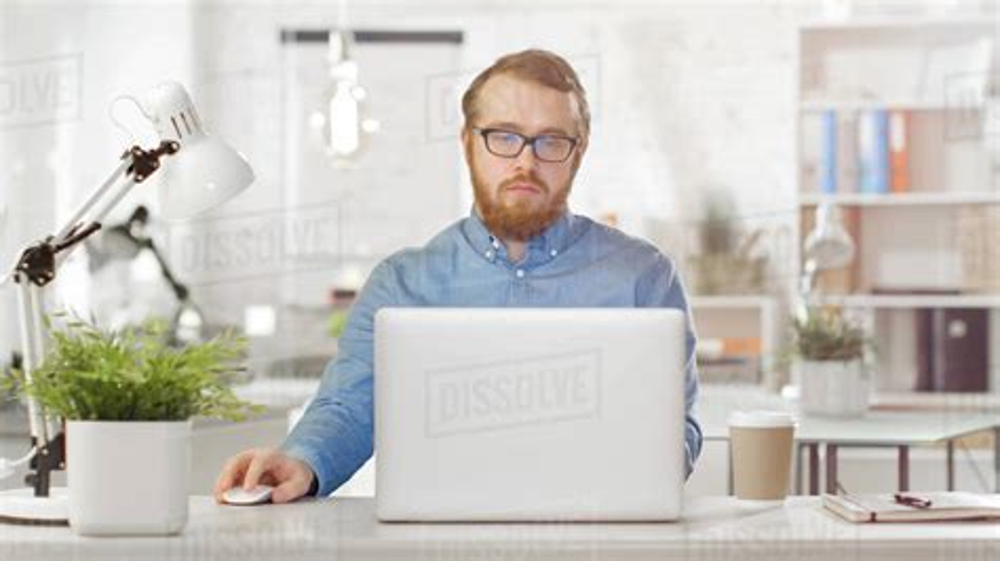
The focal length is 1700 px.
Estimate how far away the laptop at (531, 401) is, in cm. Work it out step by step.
Endpoints: (375, 415), (685, 415)
Real size ≈ 36.4 cm
Size in the image = 685 - 375 = 310 px
Depth = focal length · real size / size in the image = 1700 · 36.4 / 310 = 199.6 cm
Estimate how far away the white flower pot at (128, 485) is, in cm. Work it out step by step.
Endpoints: (66, 478), (190, 478)
Real size ≈ 14.0 cm
Size in the image = 190 - 66 = 124 px
Depth = focal length · real size / size in the image = 1700 · 14.0 / 124 = 191.9 cm
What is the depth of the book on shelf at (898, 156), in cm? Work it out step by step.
Endpoints: (897, 110), (899, 192)
Real size ≈ 30.8 cm
Size in the image = √((899 - 897)² + (192 - 110)²) = 82 px
Depth = focal length · real size / size in the image = 1700 · 30.8 / 82 = 638.5 cm
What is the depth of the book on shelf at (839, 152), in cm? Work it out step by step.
Endpoints: (837, 110), (837, 194)
Real size ≈ 31.2 cm
Size in the image = 194 - 110 = 84 px
Depth = focal length · real size / size in the image = 1700 · 31.2 / 84 = 631.4 cm
